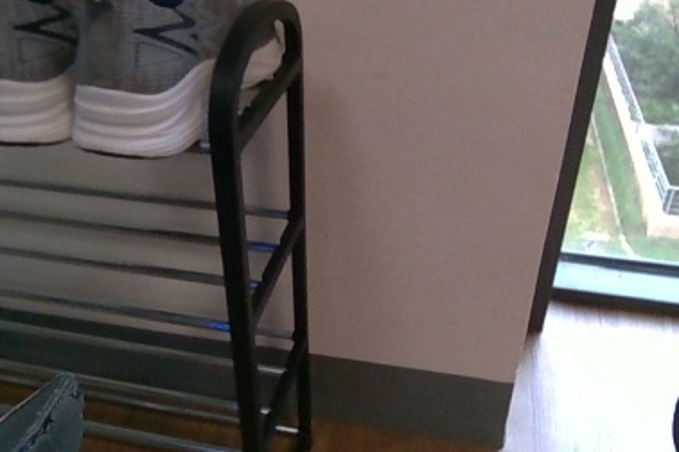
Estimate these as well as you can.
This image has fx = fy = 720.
> Project the fingertip-to-grey knit sneaker located at <158, 15> vector onto the approach axis: how long is it? Give it in inches. Round it. Digits only.
15
> How far left/right must the TCP travel to sit in line with the grey knit sneaker located at <158, 15>? Give it in inches. Round it.
left by 4
